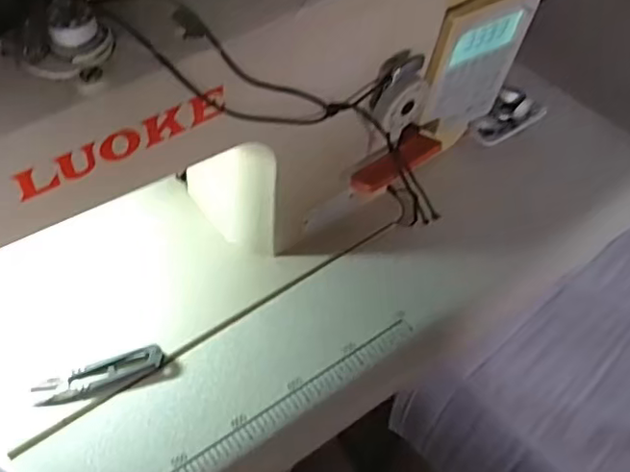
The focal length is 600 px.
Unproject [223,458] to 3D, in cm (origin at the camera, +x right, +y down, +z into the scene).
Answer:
(-6.4, 15.5, 39.9)

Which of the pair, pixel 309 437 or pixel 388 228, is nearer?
pixel 309 437

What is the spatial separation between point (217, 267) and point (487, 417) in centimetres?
34.6

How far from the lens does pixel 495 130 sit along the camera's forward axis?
24.77 inches

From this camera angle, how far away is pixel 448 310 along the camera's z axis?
1.659 feet

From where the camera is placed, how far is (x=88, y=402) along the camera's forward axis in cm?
40.8

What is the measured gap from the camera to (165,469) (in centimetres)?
38.8

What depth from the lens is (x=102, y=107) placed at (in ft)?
0.982

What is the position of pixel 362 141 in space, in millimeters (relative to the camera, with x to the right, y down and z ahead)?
(30, -70, 483)

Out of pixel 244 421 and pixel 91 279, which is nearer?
pixel 244 421

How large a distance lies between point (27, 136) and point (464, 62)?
319 mm

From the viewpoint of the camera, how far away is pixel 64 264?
1.616ft

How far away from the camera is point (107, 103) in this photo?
30.0 centimetres

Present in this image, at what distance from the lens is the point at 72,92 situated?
291 mm

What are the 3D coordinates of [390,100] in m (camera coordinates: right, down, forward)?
(0.044, -0.087, 0.424)

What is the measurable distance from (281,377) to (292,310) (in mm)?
58

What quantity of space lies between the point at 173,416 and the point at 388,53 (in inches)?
11.38

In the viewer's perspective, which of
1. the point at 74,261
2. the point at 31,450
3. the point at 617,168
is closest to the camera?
the point at 31,450

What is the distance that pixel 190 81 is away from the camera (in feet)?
1.065

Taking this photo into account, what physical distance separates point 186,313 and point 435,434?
0.389 m

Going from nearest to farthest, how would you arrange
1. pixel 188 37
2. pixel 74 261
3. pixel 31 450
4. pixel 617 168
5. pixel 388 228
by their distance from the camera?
1. pixel 188 37
2. pixel 31 450
3. pixel 74 261
4. pixel 388 228
5. pixel 617 168

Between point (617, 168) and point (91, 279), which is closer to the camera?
point (91, 279)

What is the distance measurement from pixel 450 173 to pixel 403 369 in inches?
7.88
